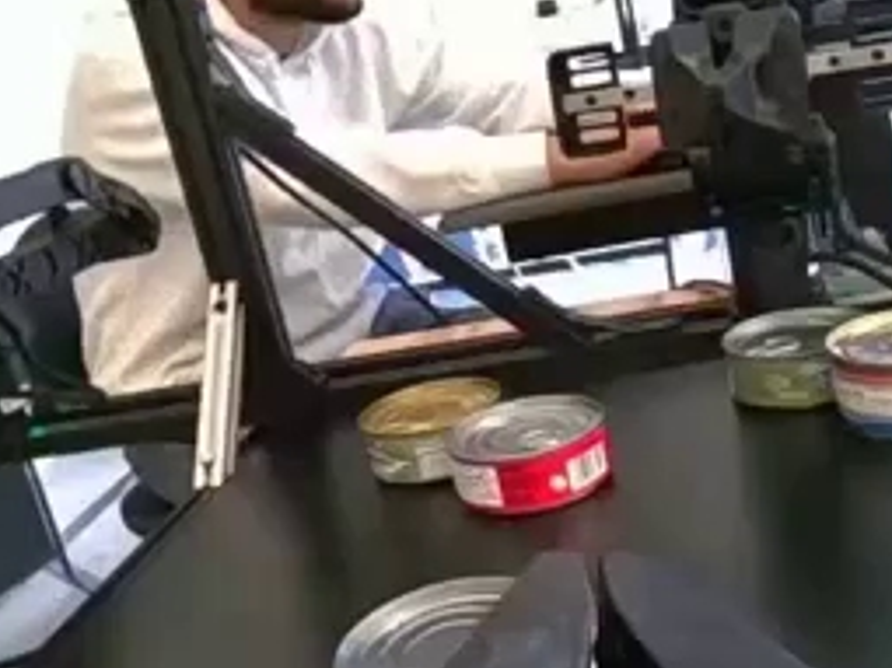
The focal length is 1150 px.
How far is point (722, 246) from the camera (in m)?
0.796
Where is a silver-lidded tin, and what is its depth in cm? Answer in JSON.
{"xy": [778, 344], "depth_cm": 63.9}
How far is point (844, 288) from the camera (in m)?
0.749
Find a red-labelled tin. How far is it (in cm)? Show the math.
Position in the image: (529, 449)
Edges: (454, 466), (606, 444)
Apparent span = sqrt((606 - 454)^2 + (466 - 444)^2) = 154 px
Physical span: about 7.7 cm
Depth = focal length * physical span / apparent span = 1150 * 7.7 / 154 = 57.5 cm
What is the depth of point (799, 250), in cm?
71.2
